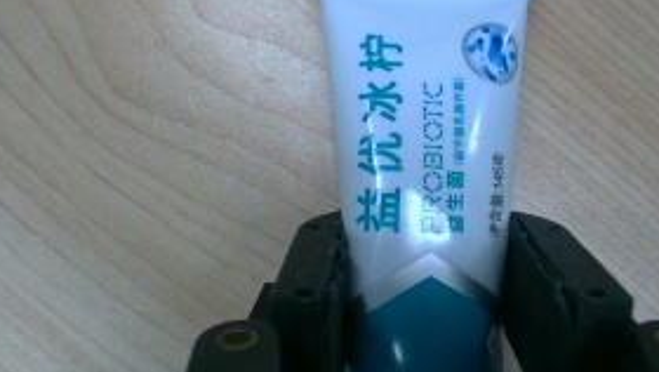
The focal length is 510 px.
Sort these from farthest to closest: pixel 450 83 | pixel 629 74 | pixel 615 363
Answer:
pixel 629 74, pixel 450 83, pixel 615 363

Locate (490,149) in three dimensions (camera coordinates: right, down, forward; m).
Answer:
(0.027, -0.006, 0.082)

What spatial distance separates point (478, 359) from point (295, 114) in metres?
0.07

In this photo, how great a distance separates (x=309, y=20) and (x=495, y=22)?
4.6 cm

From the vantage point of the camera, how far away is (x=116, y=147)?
0.389 feet

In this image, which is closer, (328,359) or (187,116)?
(328,359)

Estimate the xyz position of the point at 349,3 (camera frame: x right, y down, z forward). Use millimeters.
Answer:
(4, -31, 88)

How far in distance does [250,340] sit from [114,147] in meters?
0.07

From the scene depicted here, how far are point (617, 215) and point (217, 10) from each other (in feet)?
0.33

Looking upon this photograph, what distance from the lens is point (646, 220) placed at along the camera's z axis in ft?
0.35

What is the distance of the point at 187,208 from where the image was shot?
11.6 cm

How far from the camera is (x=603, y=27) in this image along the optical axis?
0.363 ft

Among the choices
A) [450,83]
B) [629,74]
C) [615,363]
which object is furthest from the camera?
[629,74]

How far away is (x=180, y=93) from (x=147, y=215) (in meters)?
0.03

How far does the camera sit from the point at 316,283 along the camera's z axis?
70 mm

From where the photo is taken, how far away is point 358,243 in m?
0.08

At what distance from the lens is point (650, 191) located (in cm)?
10.6

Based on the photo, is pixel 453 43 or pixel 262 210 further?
pixel 262 210

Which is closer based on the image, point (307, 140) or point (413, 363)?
point (413, 363)

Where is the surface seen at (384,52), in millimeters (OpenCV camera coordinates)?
(9, -22, 86)

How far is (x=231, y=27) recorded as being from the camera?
119 mm

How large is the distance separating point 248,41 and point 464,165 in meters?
0.06

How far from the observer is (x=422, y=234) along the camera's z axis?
0.08 meters
